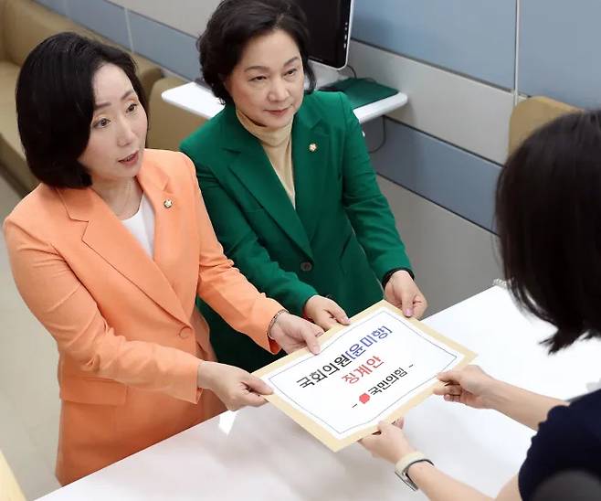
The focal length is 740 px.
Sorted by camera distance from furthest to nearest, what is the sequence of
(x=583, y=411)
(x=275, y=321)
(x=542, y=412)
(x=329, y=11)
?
(x=329, y=11)
(x=275, y=321)
(x=542, y=412)
(x=583, y=411)

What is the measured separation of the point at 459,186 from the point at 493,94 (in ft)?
1.29

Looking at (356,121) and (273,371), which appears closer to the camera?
(273,371)

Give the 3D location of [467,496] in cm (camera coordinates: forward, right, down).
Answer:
(117, 26, 39)

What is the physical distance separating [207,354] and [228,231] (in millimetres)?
299

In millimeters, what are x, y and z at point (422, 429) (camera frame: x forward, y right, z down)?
(1493, 246, 360)

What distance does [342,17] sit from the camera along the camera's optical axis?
8.70ft

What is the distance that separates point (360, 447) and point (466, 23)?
1547 millimetres

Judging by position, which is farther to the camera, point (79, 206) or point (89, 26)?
point (89, 26)

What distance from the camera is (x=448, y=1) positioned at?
8.08 feet

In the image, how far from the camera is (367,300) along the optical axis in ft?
6.89

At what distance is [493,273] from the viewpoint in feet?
8.99

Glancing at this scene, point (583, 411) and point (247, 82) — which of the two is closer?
point (583, 411)

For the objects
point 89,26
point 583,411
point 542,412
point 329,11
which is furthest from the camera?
point 89,26

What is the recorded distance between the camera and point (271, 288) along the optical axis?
177 cm

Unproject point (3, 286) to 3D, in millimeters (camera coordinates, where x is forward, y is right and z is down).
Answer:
(3828, -1536, 186)

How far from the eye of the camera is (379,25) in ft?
9.16

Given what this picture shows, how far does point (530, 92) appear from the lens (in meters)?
2.32

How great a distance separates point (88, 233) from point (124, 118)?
241 mm

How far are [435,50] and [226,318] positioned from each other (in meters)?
1.37

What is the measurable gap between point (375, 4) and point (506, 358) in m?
1.62

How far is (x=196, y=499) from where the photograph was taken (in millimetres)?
1370

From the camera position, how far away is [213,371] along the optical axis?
149 cm
